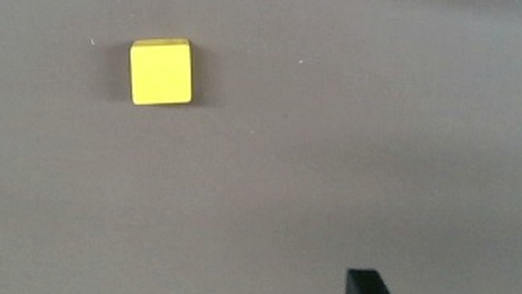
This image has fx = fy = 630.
width (the yellow block) ... 0.049 m
